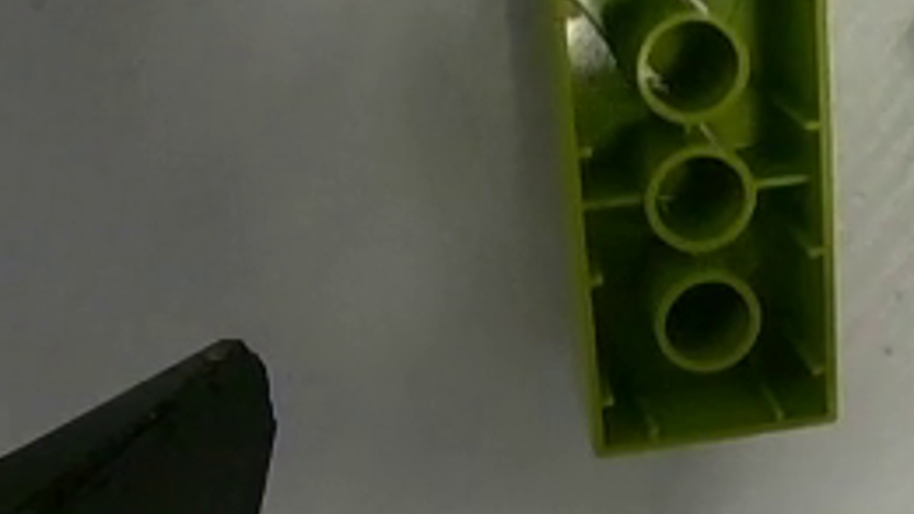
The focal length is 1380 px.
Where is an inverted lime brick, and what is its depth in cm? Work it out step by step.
Location: (688, 180)
Edge pixels: (570, 189), (832, 164)
Apparent size = √((832 - 570)² + (189 - 164)²) = 263 px
Real size ≈ 3.1 cm
Depth = focal length × real size / apparent size = 1380 × 3.1 / 263 = 16.3 cm
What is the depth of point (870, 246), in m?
0.19
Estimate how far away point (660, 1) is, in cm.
15.9
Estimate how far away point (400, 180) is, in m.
0.18
